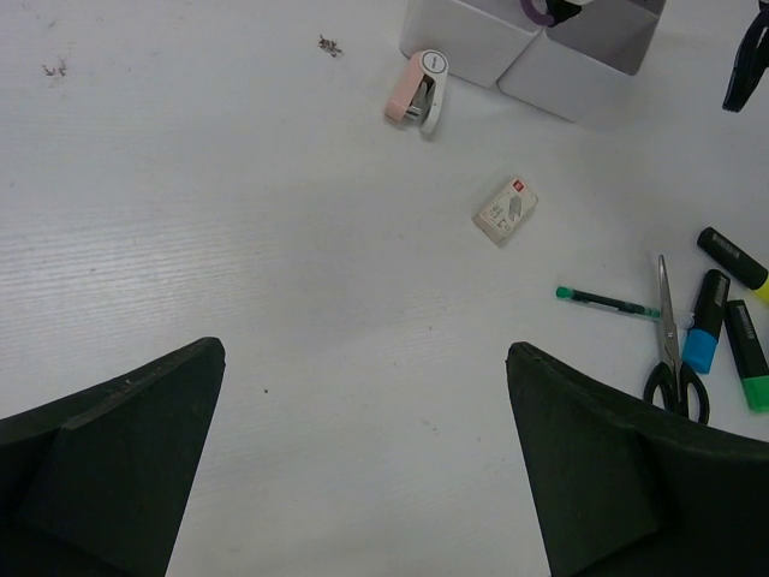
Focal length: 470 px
please estimate depth for the green pen at (607, 302)
Answer: About 398 mm.
Is the white eraser at (506, 210) more than 13 mm in width? (yes/no)
Answer: Yes.
